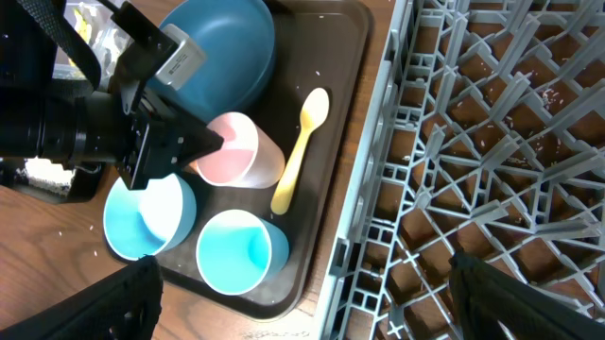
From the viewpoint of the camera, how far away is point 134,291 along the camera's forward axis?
0.08 m

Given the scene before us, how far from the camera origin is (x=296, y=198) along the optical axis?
0.36 metres

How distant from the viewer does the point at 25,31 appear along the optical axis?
171 mm

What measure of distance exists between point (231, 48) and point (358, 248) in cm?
33.2

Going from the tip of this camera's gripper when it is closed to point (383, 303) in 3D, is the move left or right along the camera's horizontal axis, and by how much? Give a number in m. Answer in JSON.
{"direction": "right", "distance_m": 0.083}

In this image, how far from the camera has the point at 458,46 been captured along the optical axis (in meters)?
0.30

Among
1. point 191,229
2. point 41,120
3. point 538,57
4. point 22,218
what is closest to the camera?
point 41,120

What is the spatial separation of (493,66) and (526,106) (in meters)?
0.05

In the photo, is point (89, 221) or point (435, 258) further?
point (89, 221)

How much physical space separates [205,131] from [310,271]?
18.7cm

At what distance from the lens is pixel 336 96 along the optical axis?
38.0 centimetres

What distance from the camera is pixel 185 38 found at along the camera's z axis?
0.23 m

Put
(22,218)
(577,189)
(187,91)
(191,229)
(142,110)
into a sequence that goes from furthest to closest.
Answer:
(22,218), (187,91), (191,229), (577,189), (142,110)

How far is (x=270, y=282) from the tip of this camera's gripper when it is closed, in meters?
0.28

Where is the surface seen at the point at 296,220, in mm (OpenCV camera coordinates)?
(-4, 60, 357)

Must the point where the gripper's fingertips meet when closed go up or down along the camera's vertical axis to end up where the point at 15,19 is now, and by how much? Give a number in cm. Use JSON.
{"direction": "up", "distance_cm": 11.6}

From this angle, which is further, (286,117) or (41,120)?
(286,117)

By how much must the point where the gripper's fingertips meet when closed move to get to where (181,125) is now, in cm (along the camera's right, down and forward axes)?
(-10.0, -7.2, 16.8)

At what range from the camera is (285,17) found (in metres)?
0.43

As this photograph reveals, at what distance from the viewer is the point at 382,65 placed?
26.8 centimetres

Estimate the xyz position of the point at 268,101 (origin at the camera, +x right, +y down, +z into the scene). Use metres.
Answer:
(-0.041, -0.089, 0.409)

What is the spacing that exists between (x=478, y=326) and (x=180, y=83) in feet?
0.82

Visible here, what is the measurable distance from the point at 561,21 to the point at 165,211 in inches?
19.85

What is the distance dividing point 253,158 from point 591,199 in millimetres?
308

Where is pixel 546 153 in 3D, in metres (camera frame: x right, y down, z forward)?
(0.240, -0.015, 0.294)

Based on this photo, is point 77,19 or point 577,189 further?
point 77,19

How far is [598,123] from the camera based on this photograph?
0.29m
